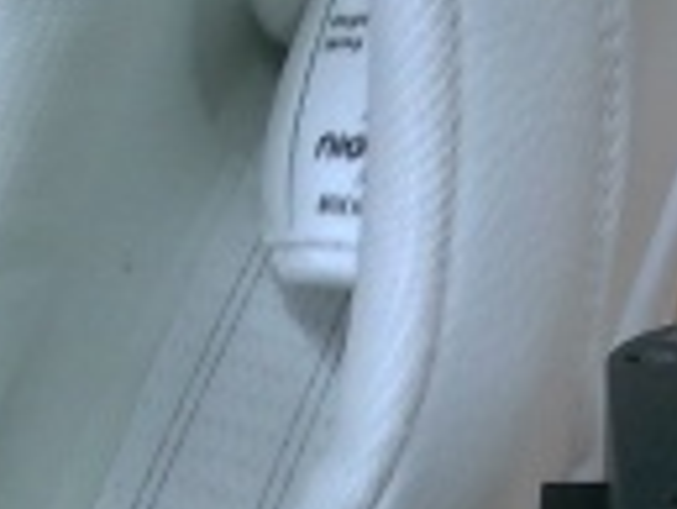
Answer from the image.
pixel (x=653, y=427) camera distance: 8.7 cm.
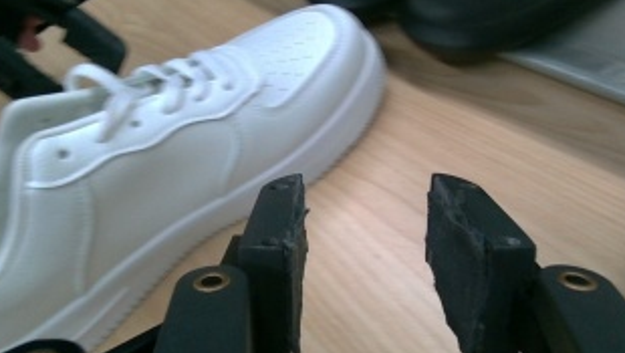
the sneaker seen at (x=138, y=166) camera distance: 19.4 cm.
